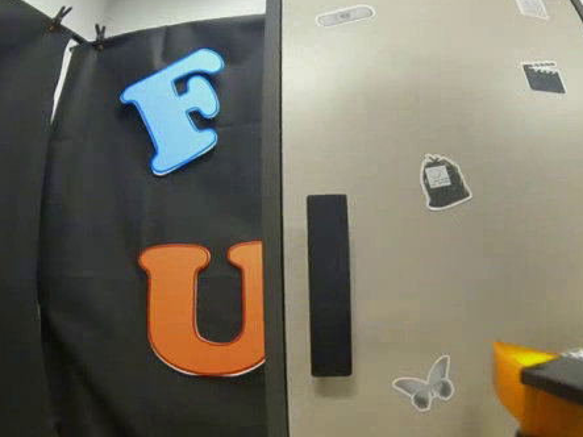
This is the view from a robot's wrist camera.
From the viewpoint of this photo, the spot at (456, 62) is 34.6 cm away.
Of the two, the spot at (413, 344) and the spot at (411, 90), the farther is the spot at (411, 90).
The picture puts the spot at (132, 388) at a depth of 72.9 cm.
From the viewpoint of this photo, the spot at (399, 274) is 30.4 cm away.
